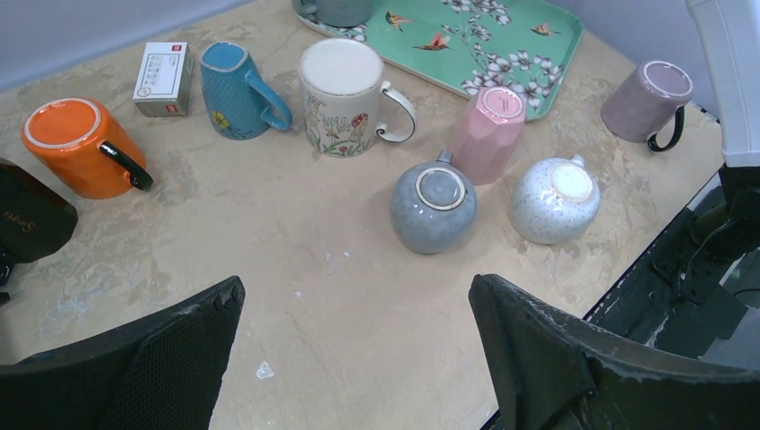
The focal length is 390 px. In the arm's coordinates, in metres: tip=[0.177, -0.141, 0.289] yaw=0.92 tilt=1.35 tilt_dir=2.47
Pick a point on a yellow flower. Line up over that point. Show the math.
Yellow flower: pixel (217, 116)
Spot straight below the gripper: (353, 379)
Offset right in the image ≈ -0.184 m
Offset up in the image ≈ 0.297 m
Image right, in the arm's axes = (cos(yaw), sin(yaw)) = (cos(0.92), sin(0.92)) = (0.606, 0.796)
Image up, in the arm's axes = (-sin(yaw), cos(yaw)) = (-0.796, 0.606)
Move = offset right · image right + offset up · image up = -0.184 · (0.606, 0.796) + 0.297 · (-0.796, 0.606) = (-0.348, 0.034) m
Target = tip + move = (0.177, -0.141) + (-0.348, 0.034) = (-0.171, -0.107) m
Length of the move = √((-0.348)² + 0.034²) = 0.350 m
Lined up before moving (within 0.02 m)? 0.350 ≥ 0.02, so no
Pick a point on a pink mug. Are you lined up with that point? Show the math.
Pink mug: pixel (492, 120)
Spot straight below the gripper: (353, 379)
Offset right in the image ≈ 0.142 m
Offset up in the image ≈ 0.258 m
Image right, in the arm's axes = (cos(yaw), sin(yaw)) = (cos(0.92), sin(0.92)) = (0.606, 0.796)
Image up, in the arm's axes = (-sin(yaw), cos(yaw)) = (-0.796, 0.606)
Move = offset right · image right + offset up · image up = 0.142 · (0.606, 0.796) + 0.258 · (-0.796, 0.606) = (-0.119, 0.269) m
Target = tip + move = (0.177, -0.141) + (-0.119, 0.269) = (0.058, 0.128) m
Length of the move = √((-0.119)² + 0.269²) = 0.294 m
Lined up (within 0.02 m)? 0.294 ≥ 0.02, so no
